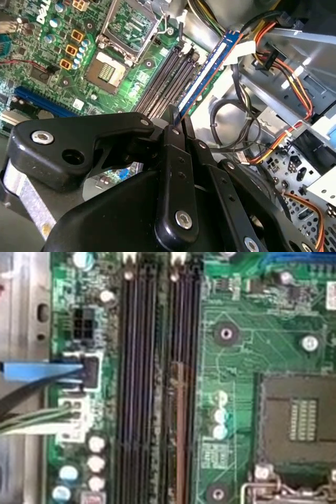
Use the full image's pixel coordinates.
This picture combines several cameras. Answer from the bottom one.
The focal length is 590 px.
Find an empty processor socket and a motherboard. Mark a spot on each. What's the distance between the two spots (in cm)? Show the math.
Empty processor socket: pixel (300, 417), depth ~ 27.3 cm
Motherboard: pixel (326, 372), depth ~ 27.3 cm
Gap in the image plane ~ 2.4 cm
Depth gap = 27.3 - 27.3 = 0.0 cm
Straight-line distance = sqrt(gap in the image plane**2 + depth gap**2) = sqrt(2.4**2 + 0.0**2) = 2.4 cm
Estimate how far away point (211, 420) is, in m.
0.27
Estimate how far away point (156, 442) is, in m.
0.27
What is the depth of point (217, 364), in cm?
27.1
